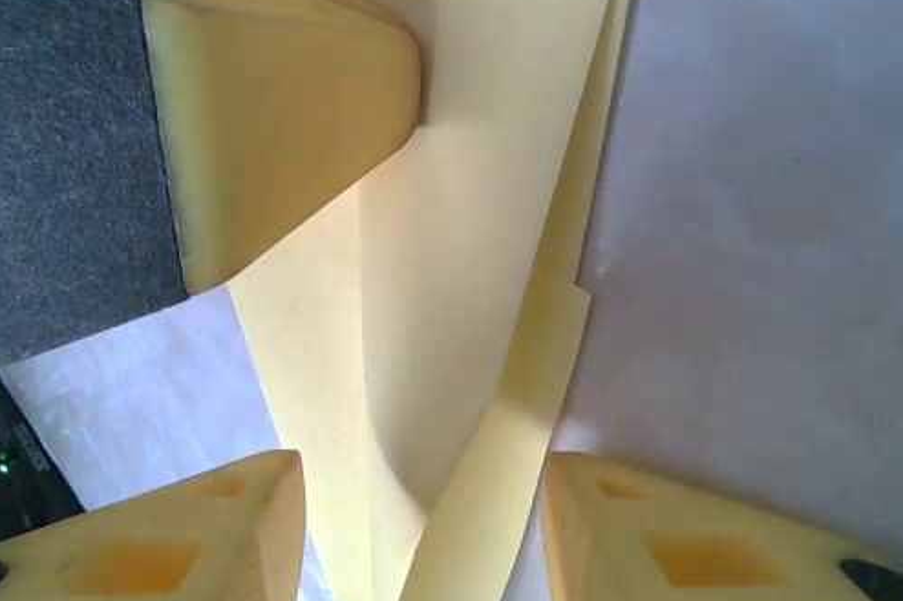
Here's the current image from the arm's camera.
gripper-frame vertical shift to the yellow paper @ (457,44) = Up 5.2 centimeters
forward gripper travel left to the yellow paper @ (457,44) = 2.6 centimeters
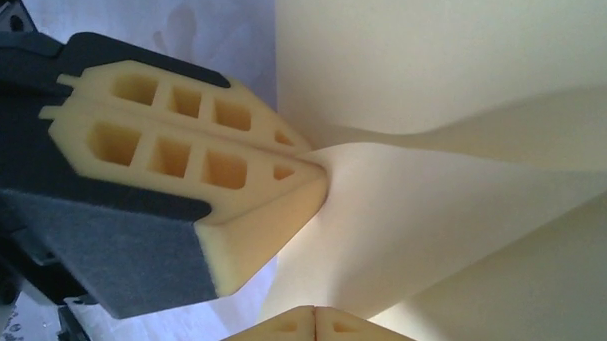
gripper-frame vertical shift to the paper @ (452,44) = Up 6.3 centimeters
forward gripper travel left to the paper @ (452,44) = 1.4 centimeters
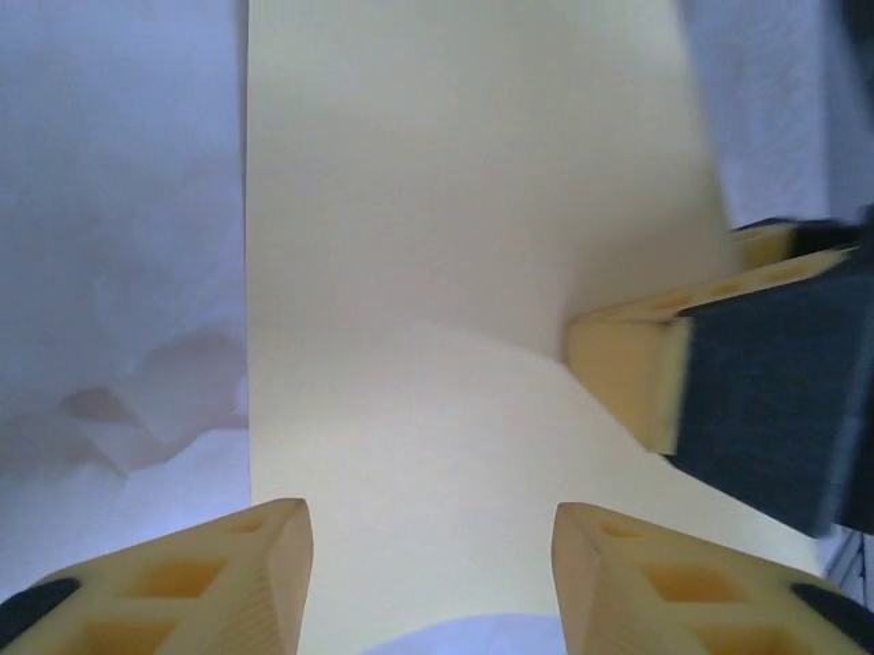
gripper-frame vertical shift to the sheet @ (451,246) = Up 1.9 centimeters
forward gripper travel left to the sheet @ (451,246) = 10.2 centimeters
